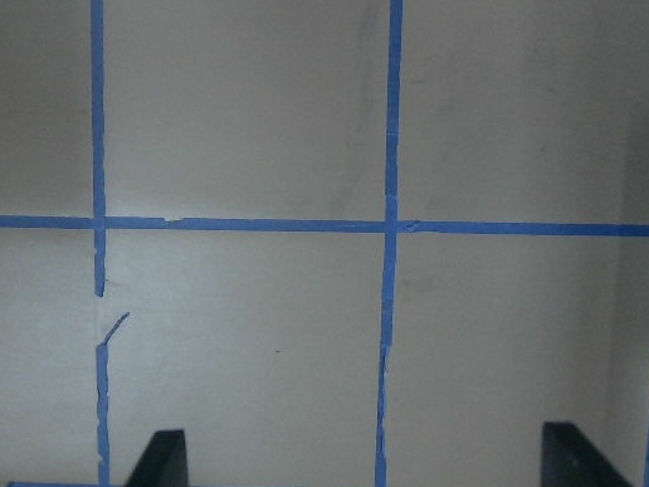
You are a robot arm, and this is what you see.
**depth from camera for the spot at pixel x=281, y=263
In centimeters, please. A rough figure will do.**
50 centimeters.

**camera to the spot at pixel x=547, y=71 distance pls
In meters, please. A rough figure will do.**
0.48 meters.

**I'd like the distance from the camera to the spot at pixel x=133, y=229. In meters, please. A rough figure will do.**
0.50 meters.

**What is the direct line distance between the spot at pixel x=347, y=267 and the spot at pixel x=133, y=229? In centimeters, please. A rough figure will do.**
19 centimeters.

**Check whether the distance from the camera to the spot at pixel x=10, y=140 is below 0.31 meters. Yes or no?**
No.

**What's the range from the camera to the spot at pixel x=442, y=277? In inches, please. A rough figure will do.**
20 inches.

